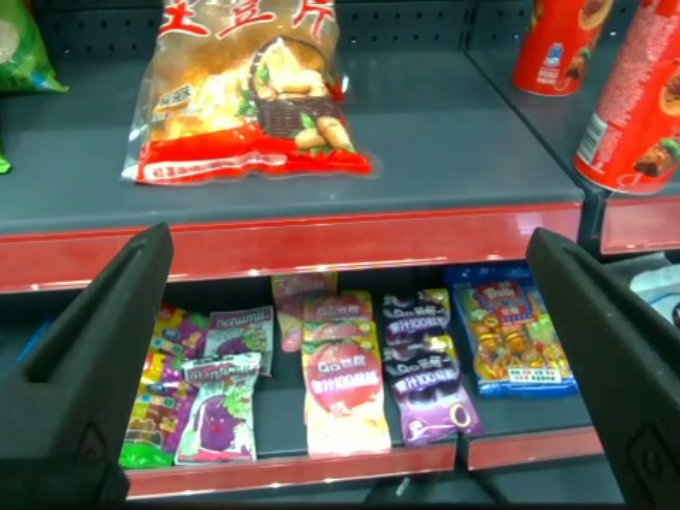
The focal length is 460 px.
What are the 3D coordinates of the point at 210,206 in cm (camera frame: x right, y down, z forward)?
(-9.0, -3.4, 31.9)

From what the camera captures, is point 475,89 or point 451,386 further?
point 451,386

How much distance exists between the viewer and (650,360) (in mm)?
83

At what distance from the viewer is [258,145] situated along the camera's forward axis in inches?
13.42

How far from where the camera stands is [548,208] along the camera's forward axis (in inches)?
13.62

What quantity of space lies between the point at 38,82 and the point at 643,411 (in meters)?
0.53

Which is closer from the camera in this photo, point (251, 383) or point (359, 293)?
point (251, 383)

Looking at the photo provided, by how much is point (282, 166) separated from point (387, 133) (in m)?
0.11

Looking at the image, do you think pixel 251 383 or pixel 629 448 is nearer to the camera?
pixel 629 448

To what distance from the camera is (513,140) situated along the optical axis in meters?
0.41

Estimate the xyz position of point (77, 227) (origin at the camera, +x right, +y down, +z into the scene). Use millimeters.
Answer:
(-177, -18, 304)

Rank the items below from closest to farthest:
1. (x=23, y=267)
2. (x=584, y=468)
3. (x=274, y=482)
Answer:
(x=23, y=267)
(x=274, y=482)
(x=584, y=468)

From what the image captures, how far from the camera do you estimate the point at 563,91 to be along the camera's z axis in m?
0.47

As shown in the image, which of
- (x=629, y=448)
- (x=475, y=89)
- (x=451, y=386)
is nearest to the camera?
(x=629, y=448)

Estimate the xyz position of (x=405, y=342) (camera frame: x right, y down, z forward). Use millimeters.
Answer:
(100, 135, 718)

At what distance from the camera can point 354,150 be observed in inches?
14.09

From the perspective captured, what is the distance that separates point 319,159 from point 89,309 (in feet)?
0.92

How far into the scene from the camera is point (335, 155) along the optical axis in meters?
0.35

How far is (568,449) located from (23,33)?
0.82 meters

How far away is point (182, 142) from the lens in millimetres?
338

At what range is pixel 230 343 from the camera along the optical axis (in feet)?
2.29

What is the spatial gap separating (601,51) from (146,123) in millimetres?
506

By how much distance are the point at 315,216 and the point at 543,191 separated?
0.560 feet
